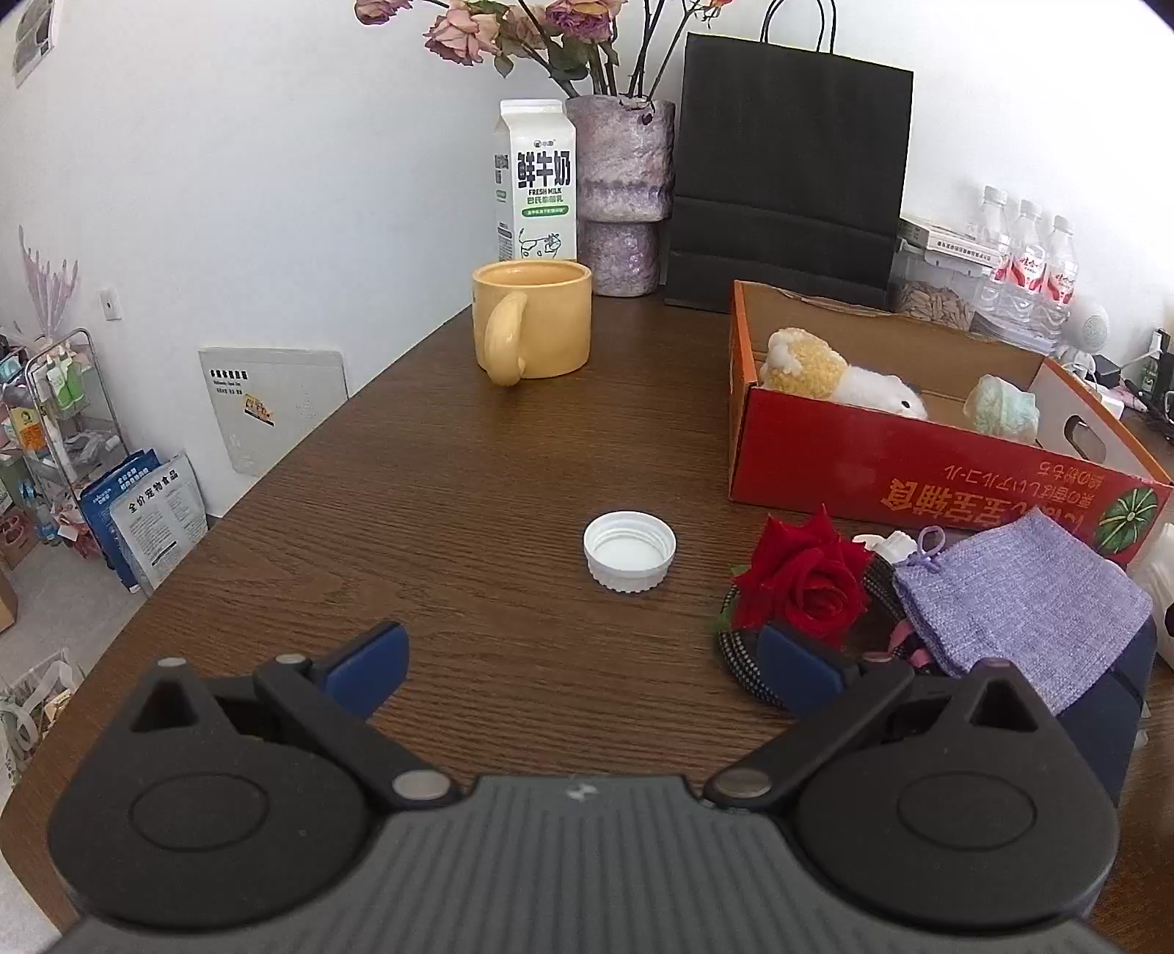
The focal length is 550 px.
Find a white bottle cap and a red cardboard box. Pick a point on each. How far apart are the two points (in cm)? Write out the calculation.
White bottle cap: pixel (629, 548), depth ≈ 24.2 cm
Red cardboard box: pixel (797, 452), depth ≈ 26.6 cm
Gap in the image plane ≈ 10.0 cm
Depth gap = 26.6 - 24.2 = 2.4 cm
Distance = sqrt(gap in the image plane^2 + depth gap^2) = sqrt(10.0^2 + 2.4^2) = 10.3 cm
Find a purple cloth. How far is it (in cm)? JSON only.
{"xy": [1021, 591], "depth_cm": 18.9}
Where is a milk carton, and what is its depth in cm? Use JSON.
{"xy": [536, 133], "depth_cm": 47.2}
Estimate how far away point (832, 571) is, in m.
0.188
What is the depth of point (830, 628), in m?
0.186
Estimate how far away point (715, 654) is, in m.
0.214
